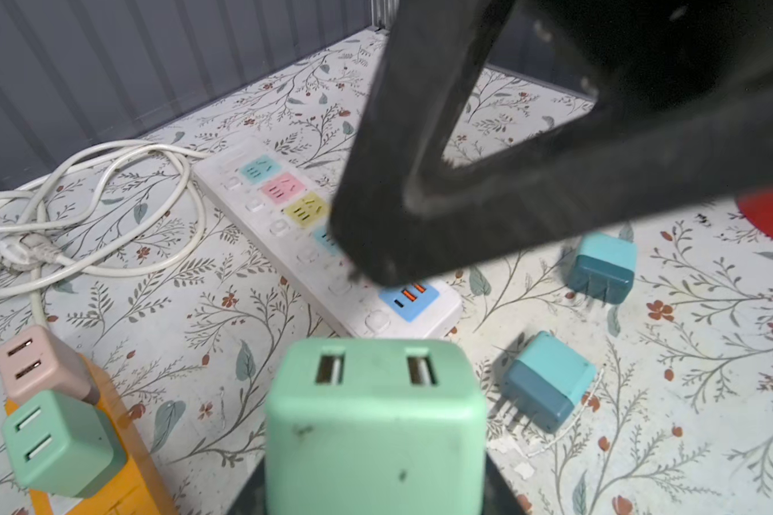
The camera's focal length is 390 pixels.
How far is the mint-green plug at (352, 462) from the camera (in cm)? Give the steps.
Real span ≈ 3.8 cm
Edge pixels: (265, 462), (484, 462)
Span in the image = 484 - 265 = 219 px
Depth = focal length * real span / span in the image = 390 * 3.8 / 219 = 6.8 cm
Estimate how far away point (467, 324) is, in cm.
29.8
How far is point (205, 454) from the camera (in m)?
0.249
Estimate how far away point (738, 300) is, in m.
0.296
